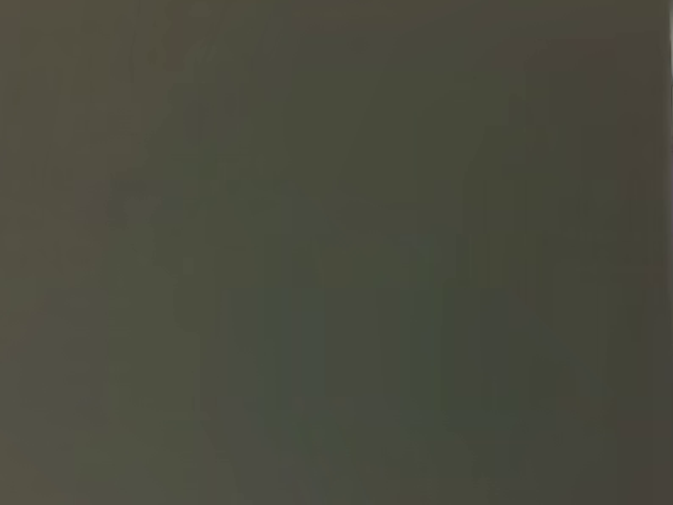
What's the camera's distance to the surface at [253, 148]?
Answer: Roughly 19.5 inches from the viewpoint.
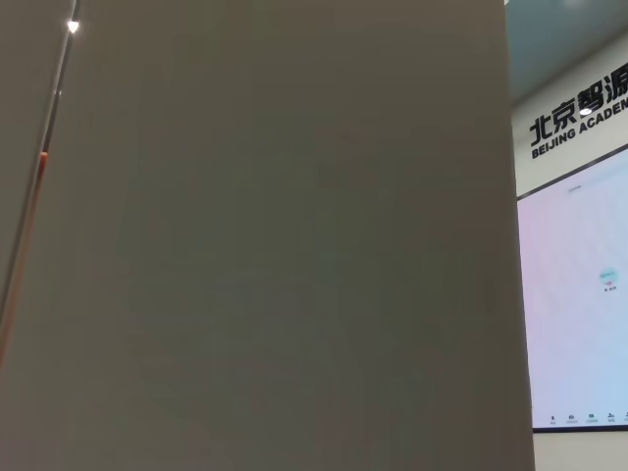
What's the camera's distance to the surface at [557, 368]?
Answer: Roughly 224.2 inches from the viewpoint.
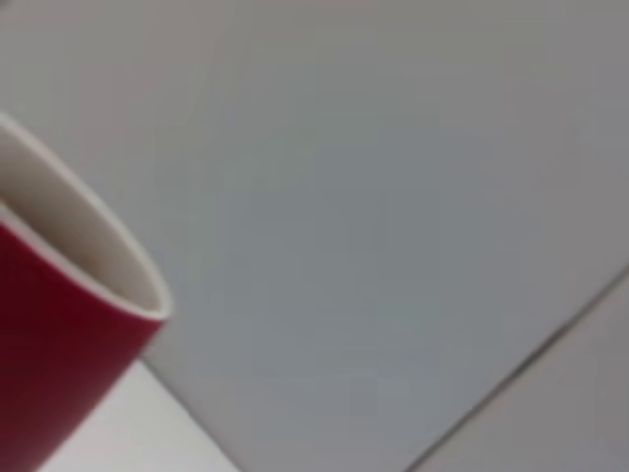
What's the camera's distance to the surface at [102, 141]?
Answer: Roughly 19.0 inches from the viewpoint.
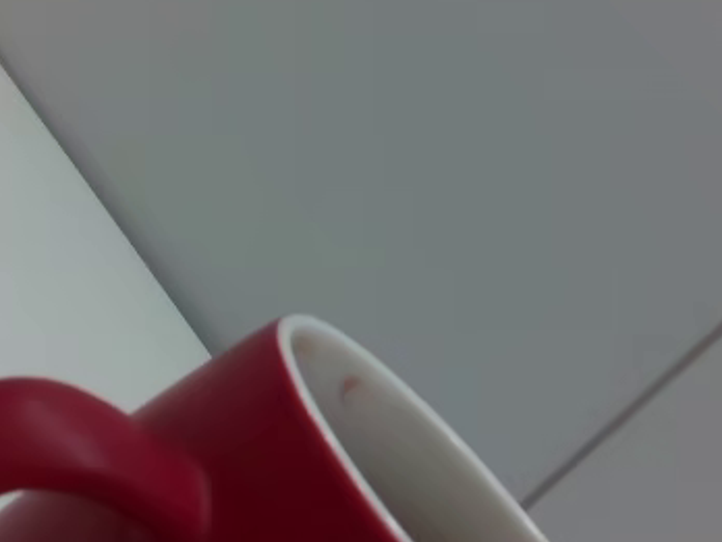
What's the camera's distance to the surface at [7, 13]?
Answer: Roughly 22.1 inches from the viewpoint.
